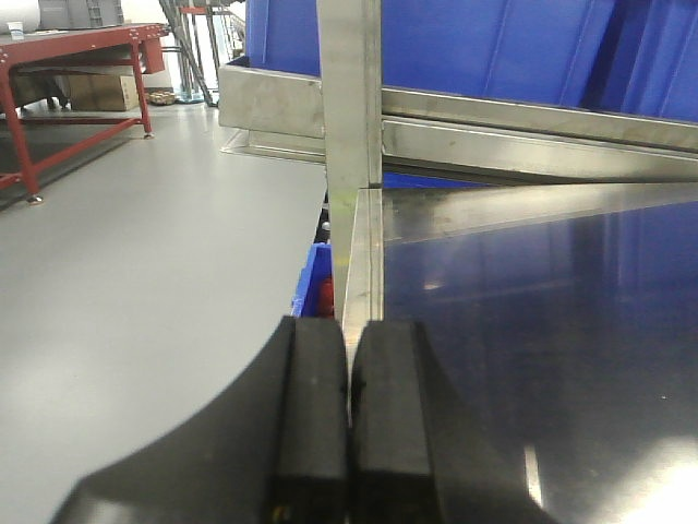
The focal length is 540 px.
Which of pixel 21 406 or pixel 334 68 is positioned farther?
pixel 21 406

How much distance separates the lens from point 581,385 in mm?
315

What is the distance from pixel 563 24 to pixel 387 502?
716 millimetres

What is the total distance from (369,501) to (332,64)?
53.7 cm

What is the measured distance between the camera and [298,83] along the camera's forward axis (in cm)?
62.3

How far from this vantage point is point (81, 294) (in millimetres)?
1885

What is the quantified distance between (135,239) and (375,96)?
1.946 meters

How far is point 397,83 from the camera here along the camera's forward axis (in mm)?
693

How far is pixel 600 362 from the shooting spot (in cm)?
33.4

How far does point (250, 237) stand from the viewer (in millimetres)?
2290

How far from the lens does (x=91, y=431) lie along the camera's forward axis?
4.281 feet

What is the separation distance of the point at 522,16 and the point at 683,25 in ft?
0.565

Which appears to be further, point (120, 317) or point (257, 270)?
point (257, 270)

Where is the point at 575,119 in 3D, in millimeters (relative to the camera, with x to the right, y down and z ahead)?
(268, -134, 617)

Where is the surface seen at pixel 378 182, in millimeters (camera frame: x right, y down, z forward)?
(45, -62, 615)

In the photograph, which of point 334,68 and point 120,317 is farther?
point 120,317

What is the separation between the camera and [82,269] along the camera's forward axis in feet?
6.762
